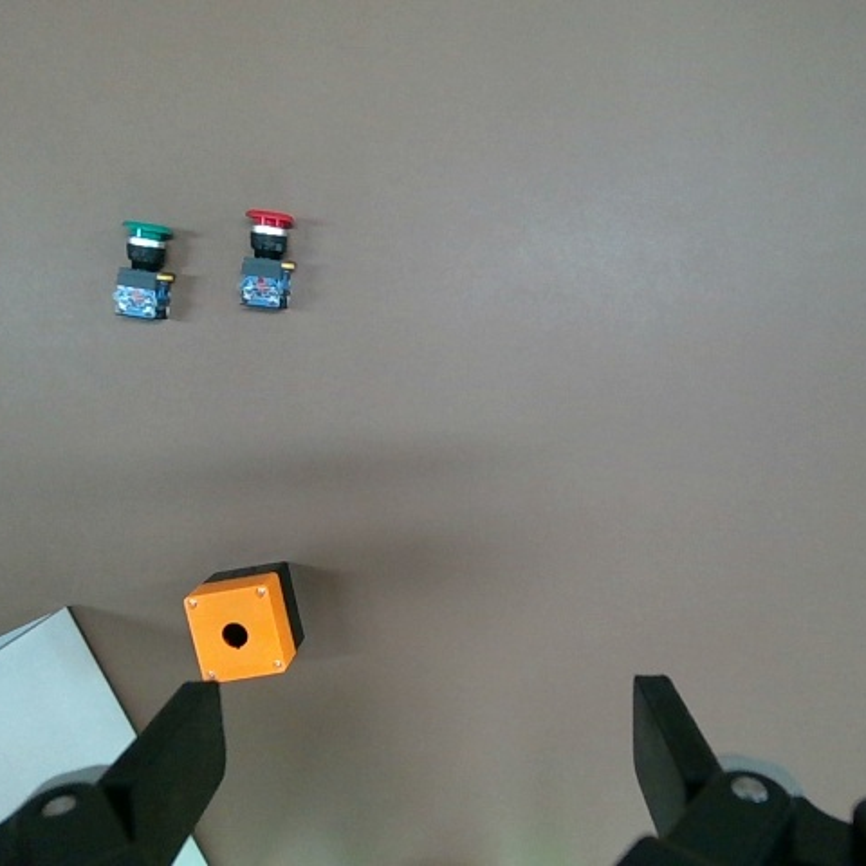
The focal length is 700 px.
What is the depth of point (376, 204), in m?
0.591
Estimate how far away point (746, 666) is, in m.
0.644
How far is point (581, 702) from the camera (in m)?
0.652
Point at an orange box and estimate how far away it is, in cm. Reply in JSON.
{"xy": [244, 621], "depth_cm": 58.0}
